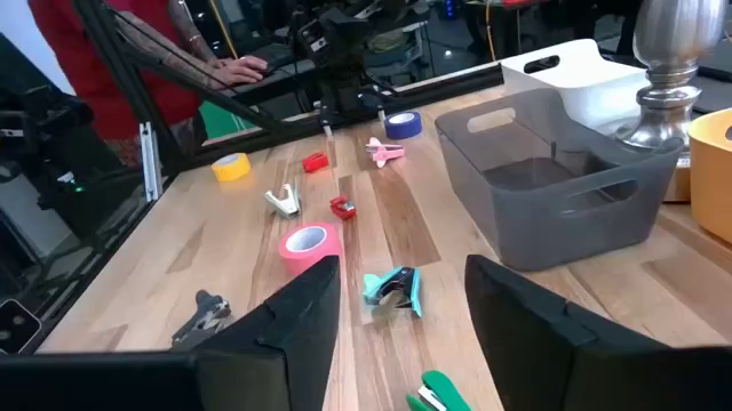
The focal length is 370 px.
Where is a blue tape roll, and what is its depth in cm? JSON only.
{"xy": [403, 125], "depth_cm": 59.5}
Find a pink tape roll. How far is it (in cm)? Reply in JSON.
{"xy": [311, 243], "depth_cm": 38.4}
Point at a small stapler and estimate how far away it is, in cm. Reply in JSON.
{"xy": [400, 280], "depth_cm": 30.6}
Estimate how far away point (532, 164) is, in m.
0.435
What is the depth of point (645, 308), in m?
0.245
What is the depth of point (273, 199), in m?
0.472
